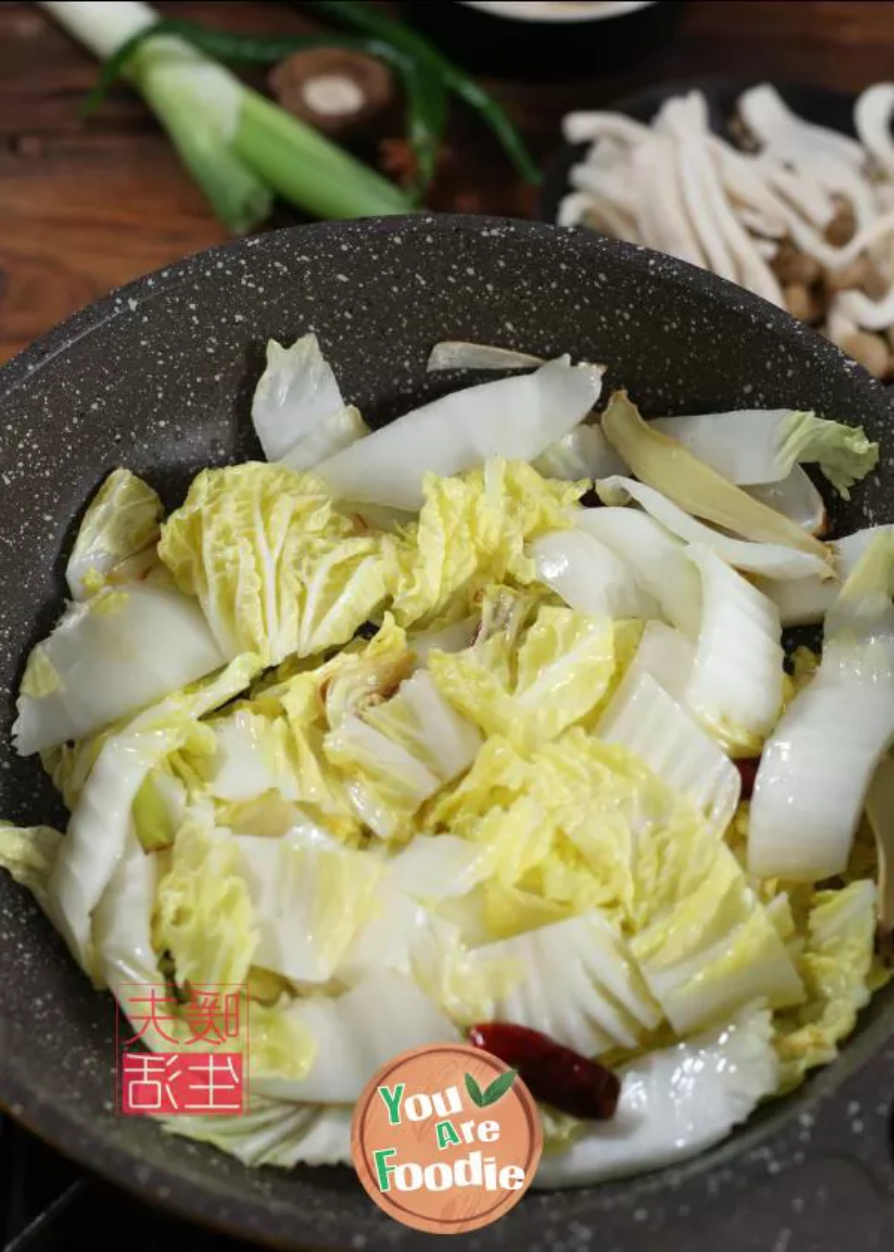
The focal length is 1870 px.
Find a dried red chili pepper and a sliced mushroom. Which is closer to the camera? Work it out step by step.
Dried red chili pepper: at (552, 1069), depth ≈ 48.4 cm
Sliced mushroom: at (333, 88), depth ≈ 78.4 cm
Compare the depths: 48.4 < 78.4
Closer: dried red chili pepper
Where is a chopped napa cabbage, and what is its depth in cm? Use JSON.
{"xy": [119, 795], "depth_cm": 51.2}
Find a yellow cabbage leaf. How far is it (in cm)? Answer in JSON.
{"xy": [274, 561], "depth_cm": 54.5}
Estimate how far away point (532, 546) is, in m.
0.552
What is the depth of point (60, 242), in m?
0.760
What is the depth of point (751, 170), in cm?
74.6
